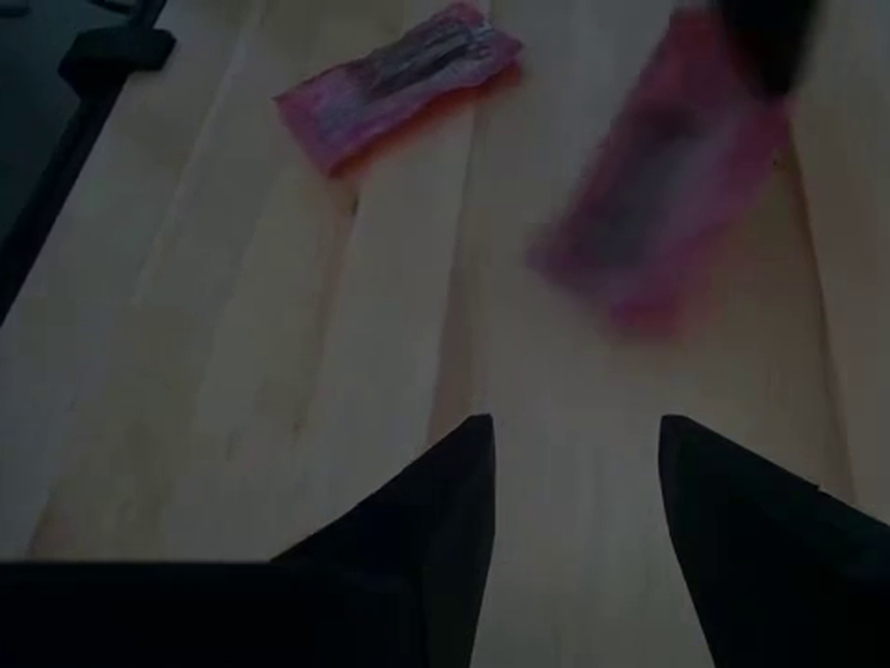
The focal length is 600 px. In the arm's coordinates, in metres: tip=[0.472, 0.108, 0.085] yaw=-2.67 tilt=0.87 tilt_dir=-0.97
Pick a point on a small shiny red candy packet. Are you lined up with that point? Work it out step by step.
Small shiny red candy packet: at (366, 95)
Spot straight below the gripper: (605, 536)
Offset right in the image ≈ -0.100 m
Offset up in the image ≈ 0.200 m
Image right, in the arm's axes = (cos(yaw), sin(yaw)) = (cos(-2.67), sin(-2.67)) = (-0.891, -0.454)
Image up, in the arm's axes = (-sin(yaw), cos(yaw)) = (0.454, -0.891)
Move = offset right × image right + offset up × image up = -0.100 × (-0.891, -0.454) + 0.200 × (0.454, -0.891) = (0.180, -0.133) m
Target = tip + move = (0.472, 0.108) + (0.180, -0.133) = (0.652, -0.025) m
Distance to move = √(0.180² + (-0.133)²) = 0.224 m
Lined up (within 0.02 m)? 0.224 ≥ 0.02, so no
